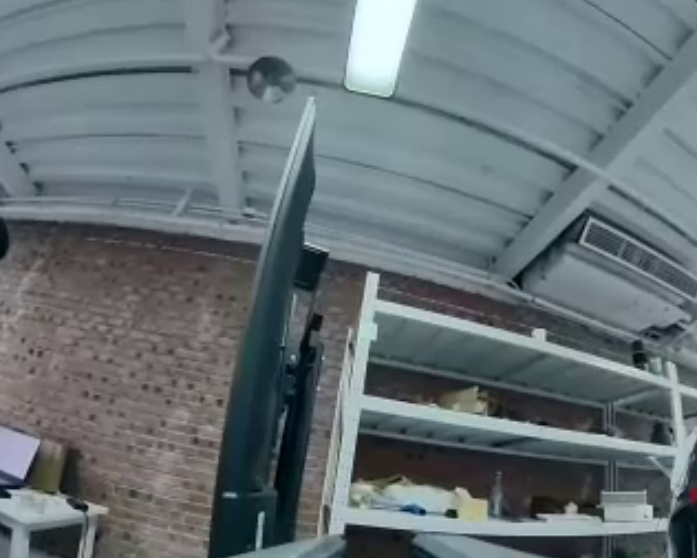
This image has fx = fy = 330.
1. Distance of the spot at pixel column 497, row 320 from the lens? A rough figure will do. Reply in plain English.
Around 2.2 metres.
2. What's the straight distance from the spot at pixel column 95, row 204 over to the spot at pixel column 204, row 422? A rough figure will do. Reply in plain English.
Just about 1.9 metres.
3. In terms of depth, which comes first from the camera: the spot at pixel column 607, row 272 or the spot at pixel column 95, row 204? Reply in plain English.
Going with the spot at pixel column 607, row 272.
